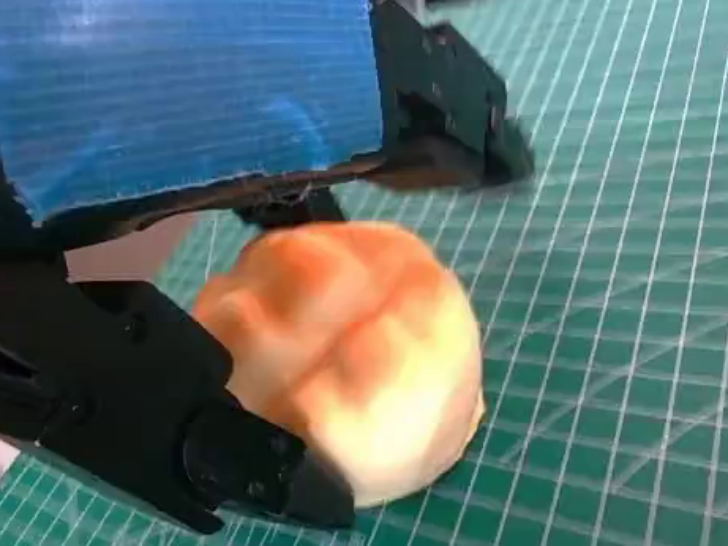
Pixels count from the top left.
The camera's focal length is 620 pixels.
Of the rounded bread roll at (352, 349) and the spot at pixel (725, 243), which lies nearer to the camera?
the rounded bread roll at (352, 349)
Of the spot at pixel (626, 291) and the spot at pixel (629, 138), which lies nearer to the camera?
the spot at pixel (626, 291)
Of the spot at pixel (18, 535) and the spot at pixel (82, 444), which lies nearer to the camera?
the spot at pixel (82, 444)
Of the spot at pixel (218, 245) and the spot at pixel (724, 248), which lies nearer to the camera?
the spot at pixel (724, 248)
Can you estimate how far the rounded bread roll at (352, 349) is from the spot at pixel (626, 291)? A rough figure will do. Say it as you would aloud.
eight centimetres
How far off is the spot at pixel (629, 138) from the spot at pixel (218, 245)? A rough figure will do. Say it as you would aloud.
sixteen centimetres
If I drew a straight line from the spot at pixel (724, 248) to the spot at pixel (82, 444), how long would it be? A rough figure will do. Say it as you would aloud.
fifteen centimetres
